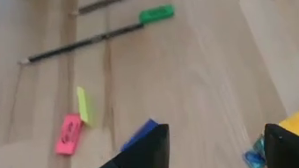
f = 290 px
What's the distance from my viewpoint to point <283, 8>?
0.375 m
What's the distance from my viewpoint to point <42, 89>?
0.375 m
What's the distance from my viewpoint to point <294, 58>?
0.328 m
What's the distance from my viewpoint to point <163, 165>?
0.089 m
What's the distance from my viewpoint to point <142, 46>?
0.384 m
